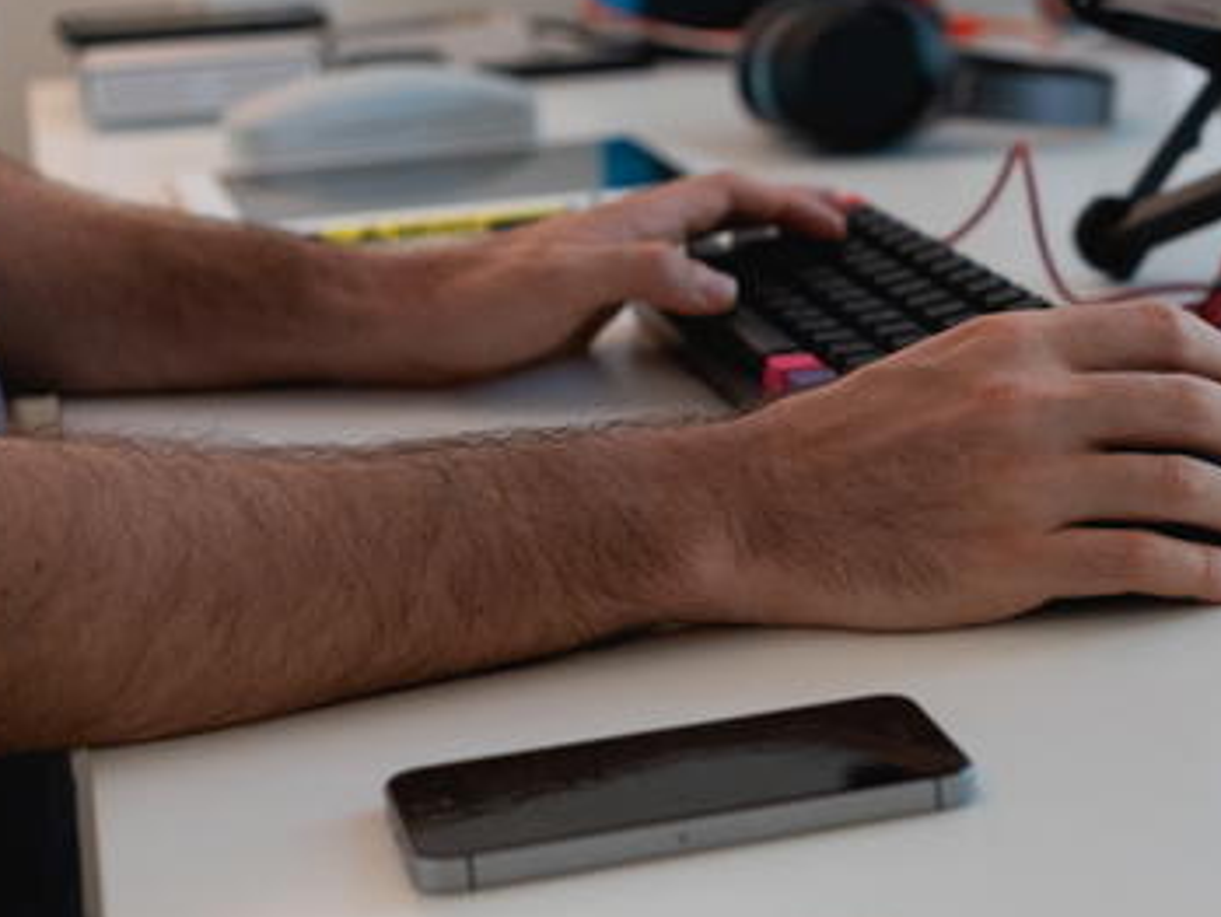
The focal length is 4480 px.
1. What's the end-to-end length of the black smartphone located at [676, 789]?
11.9 centimeters.
2. How much distance separates the camera from the black smartphone located at [676, 789]?
94.5 centimeters.
